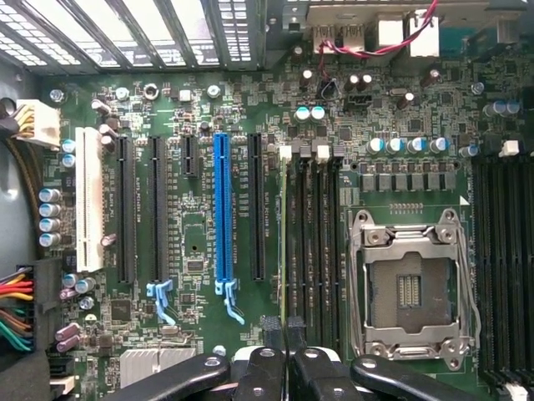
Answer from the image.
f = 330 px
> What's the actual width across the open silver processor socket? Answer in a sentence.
From the image, the width of the open silver processor socket is estimated at 7.7 cm.
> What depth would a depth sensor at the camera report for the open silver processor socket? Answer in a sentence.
The camera sees the open silver processor socket at a depth of 20.7 cm.
